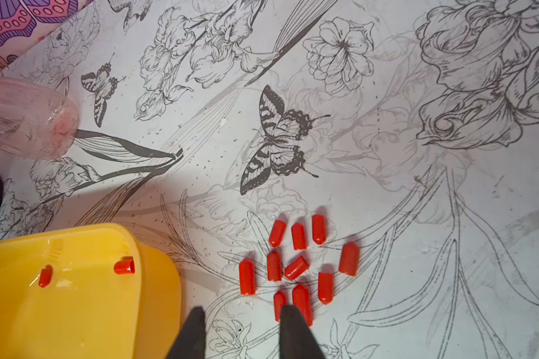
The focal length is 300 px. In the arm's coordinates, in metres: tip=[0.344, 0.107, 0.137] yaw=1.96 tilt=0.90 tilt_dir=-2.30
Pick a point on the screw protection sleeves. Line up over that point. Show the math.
Screw protection sleeves: at (297, 265)
Where the gripper would land: (335, 291)
Gap right in the image ≈ -0.024 m
Gap up in the image ≈ 0.015 m
Image right, in the arm's axes = (cos(yaw), sin(yaw)) = (cos(1.96), sin(1.96)) = (-0.379, 0.925)
Image up, in the arm's axes = (-sin(yaw), cos(yaw)) = (-0.925, -0.379)
Move = gap right · image right + gap up · image up = -0.024 · (-0.379, 0.925) + 0.015 · (-0.925, -0.379) = (-0.005, -0.028) m
Target = tip + move = (0.344, 0.107) + (-0.005, -0.028) = (0.339, 0.079) m
Length of the move = √((-0.005)² + (-0.028)²) = 0.028 m
Lined up before moving (within 0.02 m)? 0.028 ≥ 0.02, so no
